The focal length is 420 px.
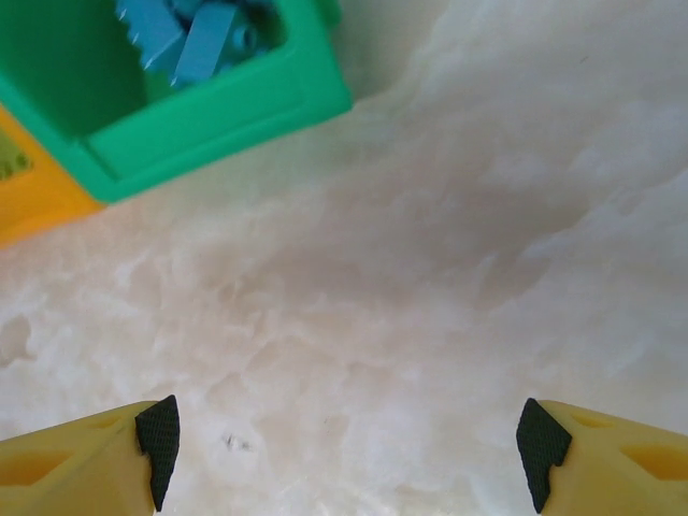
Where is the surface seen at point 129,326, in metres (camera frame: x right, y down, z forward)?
(-0.110, 0.033, 0.215)

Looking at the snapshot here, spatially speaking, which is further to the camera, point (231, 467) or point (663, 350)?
point (231, 467)

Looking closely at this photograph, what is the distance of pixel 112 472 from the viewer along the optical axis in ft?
0.230

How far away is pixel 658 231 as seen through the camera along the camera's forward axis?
14.0 centimetres

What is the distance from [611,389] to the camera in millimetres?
141

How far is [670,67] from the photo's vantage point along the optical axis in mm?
142

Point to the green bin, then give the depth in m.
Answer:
(215, 118), 0.158 m

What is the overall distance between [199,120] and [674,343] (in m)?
0.182

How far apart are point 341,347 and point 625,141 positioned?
0.129 meters

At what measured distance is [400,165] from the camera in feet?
0.565

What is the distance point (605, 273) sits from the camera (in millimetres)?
144

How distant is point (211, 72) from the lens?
165 millimetres

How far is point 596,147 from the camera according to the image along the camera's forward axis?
148mm

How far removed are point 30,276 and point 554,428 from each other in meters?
0.278

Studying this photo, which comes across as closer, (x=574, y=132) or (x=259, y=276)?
(x=574, y=132)

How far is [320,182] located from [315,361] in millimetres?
77

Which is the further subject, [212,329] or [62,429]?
[212,329]

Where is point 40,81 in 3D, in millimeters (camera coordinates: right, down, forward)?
(-117, -70, 161)
